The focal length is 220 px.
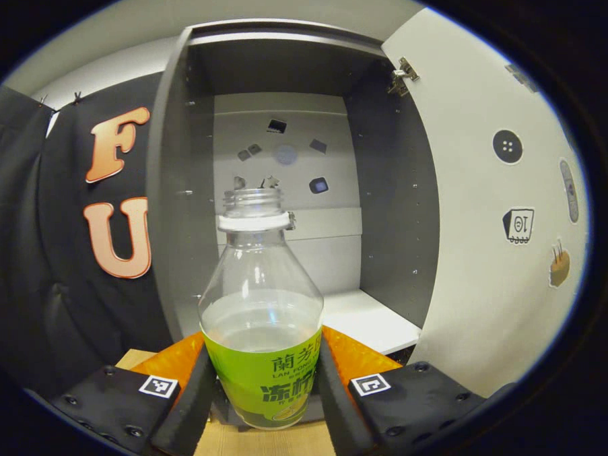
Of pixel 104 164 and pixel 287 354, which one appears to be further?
pixel 104 164

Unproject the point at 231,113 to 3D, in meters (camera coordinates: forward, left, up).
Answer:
(0.436, 0.164, 0.321)

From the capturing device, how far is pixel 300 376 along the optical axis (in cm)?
9.0

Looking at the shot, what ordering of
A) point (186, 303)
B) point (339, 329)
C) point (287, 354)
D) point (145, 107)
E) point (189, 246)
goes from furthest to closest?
point (145, 107) → point (339, 329) → point (189, 246) → point (186, 303) → point (287, 354)

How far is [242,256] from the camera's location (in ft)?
0.31

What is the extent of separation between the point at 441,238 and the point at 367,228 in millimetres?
234

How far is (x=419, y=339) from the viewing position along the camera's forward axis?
264mm

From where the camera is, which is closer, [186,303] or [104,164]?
[186,303]

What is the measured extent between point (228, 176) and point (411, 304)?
1.544 ft

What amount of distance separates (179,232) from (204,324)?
0.554 feet

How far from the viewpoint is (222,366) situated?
8.4 cm

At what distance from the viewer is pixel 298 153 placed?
1.568 feet

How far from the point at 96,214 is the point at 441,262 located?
36.25 inches

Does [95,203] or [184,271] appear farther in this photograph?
[95,203]

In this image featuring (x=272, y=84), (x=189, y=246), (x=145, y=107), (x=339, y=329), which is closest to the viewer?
(x=189, y=246)

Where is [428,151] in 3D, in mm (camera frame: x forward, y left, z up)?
(266, -193, 126)

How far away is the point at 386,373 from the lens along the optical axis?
0.07 m

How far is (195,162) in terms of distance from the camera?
0.29 metres

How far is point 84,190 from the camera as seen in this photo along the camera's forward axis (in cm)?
45.2

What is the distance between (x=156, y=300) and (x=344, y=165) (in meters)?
0.74

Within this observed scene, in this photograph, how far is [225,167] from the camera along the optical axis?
44.1 centimetres

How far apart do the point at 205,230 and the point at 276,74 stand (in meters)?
0.41

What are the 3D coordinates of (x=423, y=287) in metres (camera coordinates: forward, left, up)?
(0.301, -0.199, -0.106)
